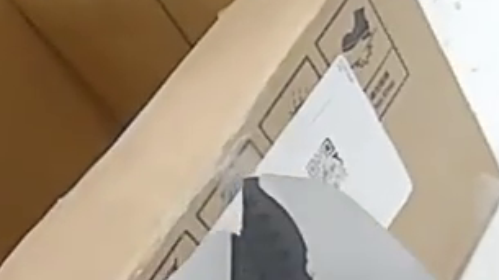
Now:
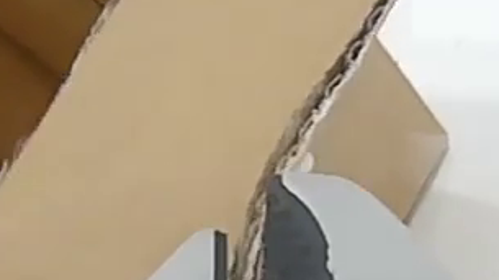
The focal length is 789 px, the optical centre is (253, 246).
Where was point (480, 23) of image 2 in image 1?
[498, 101]
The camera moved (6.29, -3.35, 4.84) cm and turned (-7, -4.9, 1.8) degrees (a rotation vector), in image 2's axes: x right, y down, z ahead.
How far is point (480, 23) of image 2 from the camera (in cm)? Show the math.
Same point in image 1: (498, 101)
Lens distortion: small
With the camera's turn undone = (498, 101) rotated by (7, 4.9, -1.8) degrees = (577, -17)
Disparity in x = 577 - 480 = 97 px
Pixels from centre = 577 - 253 = 324 px
Depth = (focal length · move right - pixels from centre · move ahead) / disparity = (789 · 6.29 - 324 · 4.84) / 97 = (4962.81 - 1568.16) / 97 = 3394.65 / 97 = 35.0 cm
